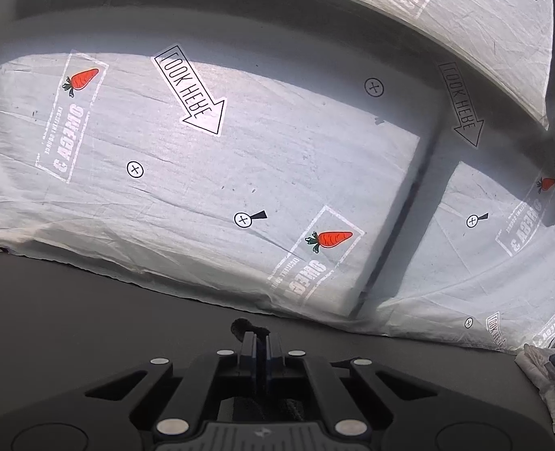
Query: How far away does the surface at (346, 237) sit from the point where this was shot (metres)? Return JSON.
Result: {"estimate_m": 0.477}
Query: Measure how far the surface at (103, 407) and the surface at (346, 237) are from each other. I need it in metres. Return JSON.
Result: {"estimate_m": 0.449}
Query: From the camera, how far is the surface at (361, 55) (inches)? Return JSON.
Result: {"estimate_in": 14.2}
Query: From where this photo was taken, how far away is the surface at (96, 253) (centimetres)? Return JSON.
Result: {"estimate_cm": 45.7}
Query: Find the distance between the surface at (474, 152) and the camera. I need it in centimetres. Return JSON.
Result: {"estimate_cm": 41.3}
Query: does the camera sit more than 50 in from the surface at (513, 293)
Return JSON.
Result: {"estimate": false}
